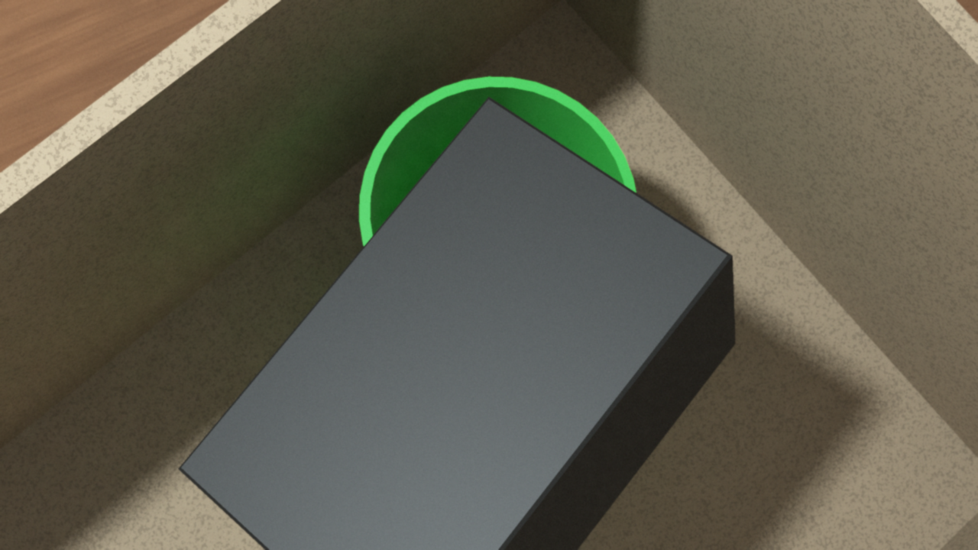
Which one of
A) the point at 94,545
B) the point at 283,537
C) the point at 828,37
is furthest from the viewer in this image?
the point at 94,545

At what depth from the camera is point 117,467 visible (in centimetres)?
40.4

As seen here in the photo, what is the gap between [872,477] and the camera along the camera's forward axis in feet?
1.38

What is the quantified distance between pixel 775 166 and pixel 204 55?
0.21 m

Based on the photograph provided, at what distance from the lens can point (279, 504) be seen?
0.796 feet

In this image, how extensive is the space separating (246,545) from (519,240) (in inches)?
8.03

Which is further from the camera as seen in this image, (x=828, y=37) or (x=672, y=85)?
(x=672, y=85)

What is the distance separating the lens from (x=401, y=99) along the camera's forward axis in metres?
0.40

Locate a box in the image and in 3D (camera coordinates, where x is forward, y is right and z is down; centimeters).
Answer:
(478, 362), at (24.4, -0.2, 1.8)

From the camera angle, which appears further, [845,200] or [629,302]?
[845,200]

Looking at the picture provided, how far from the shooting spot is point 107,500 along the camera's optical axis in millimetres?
402

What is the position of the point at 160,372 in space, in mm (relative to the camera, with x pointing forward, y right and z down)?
(411, -117, 35)

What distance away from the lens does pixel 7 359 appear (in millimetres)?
331

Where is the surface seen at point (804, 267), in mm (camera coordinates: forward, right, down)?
(433, 118, -3)

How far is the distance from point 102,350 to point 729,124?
22.9 cm

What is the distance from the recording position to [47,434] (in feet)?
1.33

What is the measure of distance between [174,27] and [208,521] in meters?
0.18

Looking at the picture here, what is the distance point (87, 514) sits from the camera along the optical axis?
40.1cm
